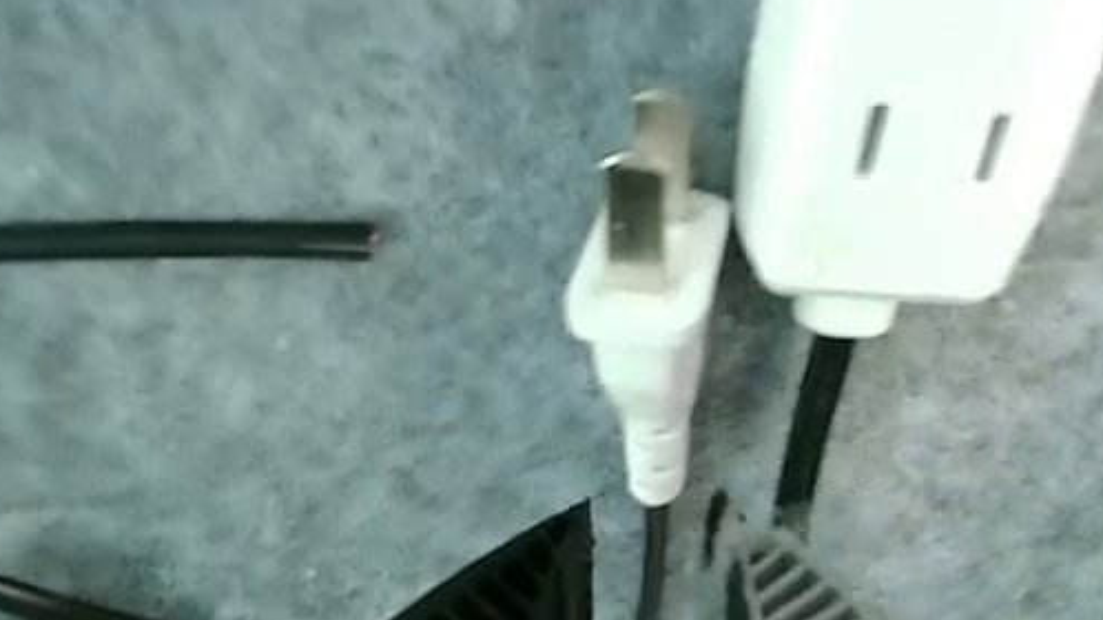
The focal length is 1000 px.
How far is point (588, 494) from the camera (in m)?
0.138
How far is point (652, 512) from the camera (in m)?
0.136
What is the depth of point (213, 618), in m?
0.148
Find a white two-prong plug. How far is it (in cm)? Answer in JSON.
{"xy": [647, 293], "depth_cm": 9.9}
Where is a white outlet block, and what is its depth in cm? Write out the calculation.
Pixel: (926, 58)
Opposite edges: (750, 54), (1084, 113)
Span in the image = sqrt((1084 - 750)^2 + (113 - 54)^2) = 339 px
Real span: about 3.1 cm
Distance = focal length * real span / span in the image = 1000 * 3.1 / 339 = 9.1 cm
